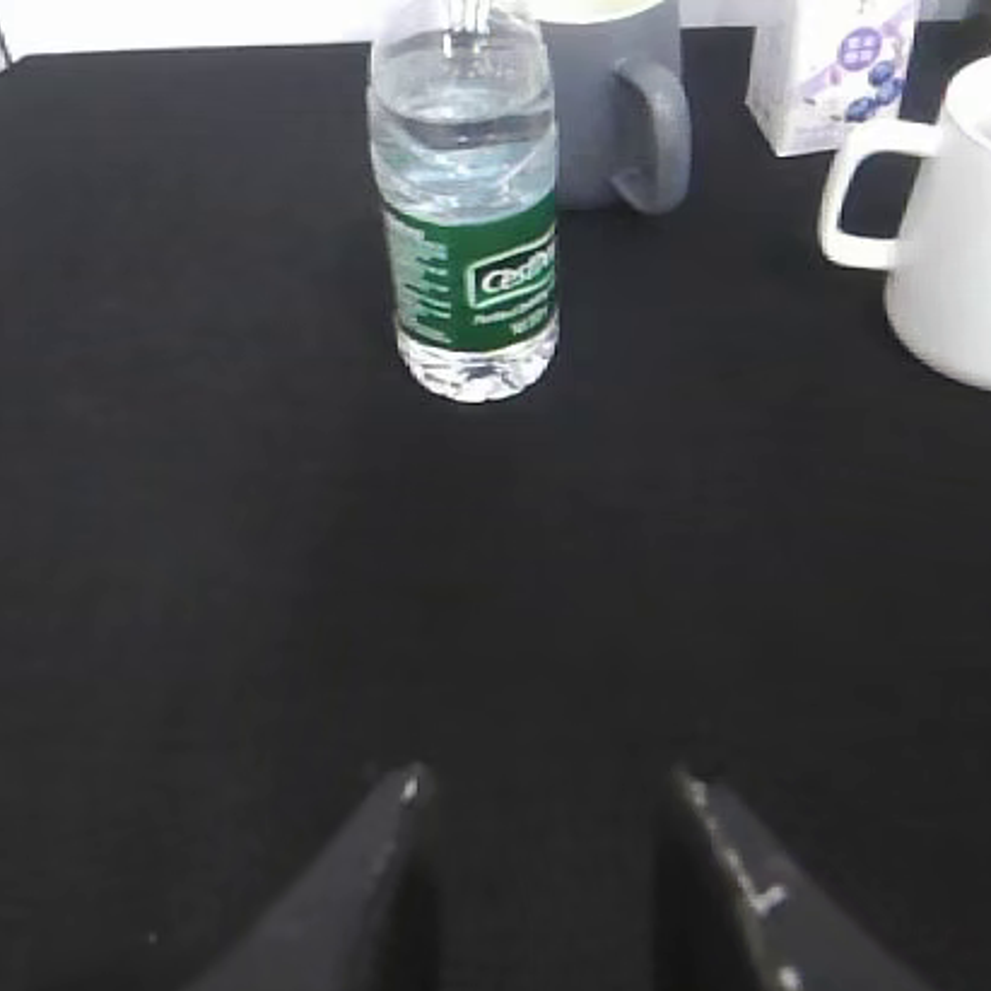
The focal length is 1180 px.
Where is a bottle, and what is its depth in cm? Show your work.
Location: (459, 97)
Edge pixels: (384, 201), (553, 201)
Size in the image = 553 - 384 = 169 px
Real size ≈ 5.4 cm
Distance = focal length * real size / size in the image = 1180 * 5.4 / 169 = 37.7 cm
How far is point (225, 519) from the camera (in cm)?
39.1
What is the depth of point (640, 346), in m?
0.45
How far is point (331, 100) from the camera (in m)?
0.57
